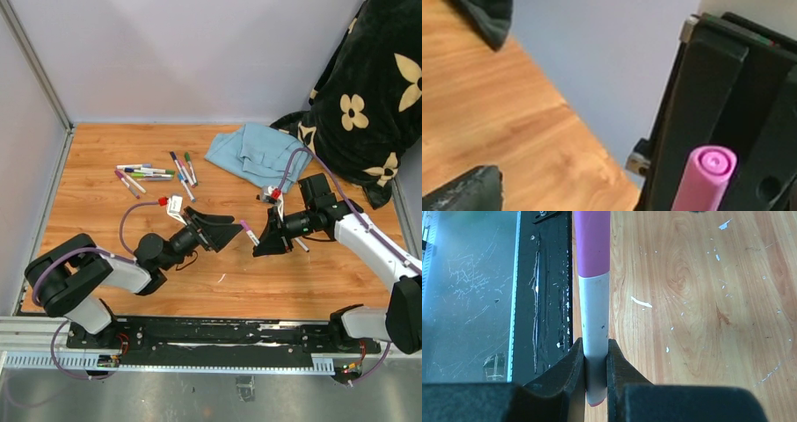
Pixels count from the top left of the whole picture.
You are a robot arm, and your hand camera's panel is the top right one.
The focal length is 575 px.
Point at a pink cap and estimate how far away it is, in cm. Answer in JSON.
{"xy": [699, 193], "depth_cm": 15.4}
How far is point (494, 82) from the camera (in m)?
0.588
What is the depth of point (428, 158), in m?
0.429
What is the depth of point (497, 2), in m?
0.654
